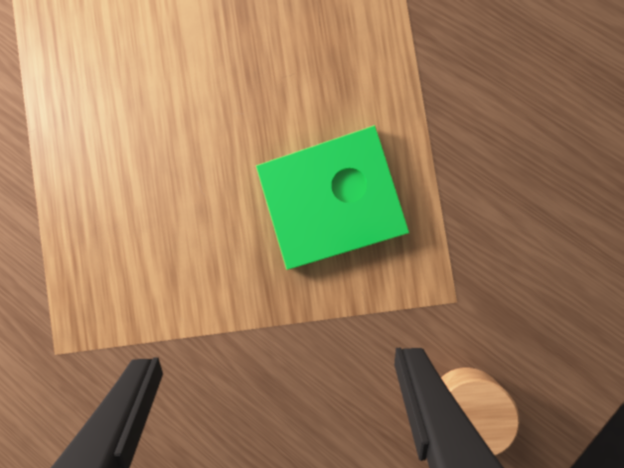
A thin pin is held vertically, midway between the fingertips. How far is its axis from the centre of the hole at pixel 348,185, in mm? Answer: 74 mm.
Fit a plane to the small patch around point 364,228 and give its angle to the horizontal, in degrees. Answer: 0 deg.
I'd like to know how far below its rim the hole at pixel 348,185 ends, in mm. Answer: 4 mm.
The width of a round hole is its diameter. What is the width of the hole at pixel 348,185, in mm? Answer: 23 mm.
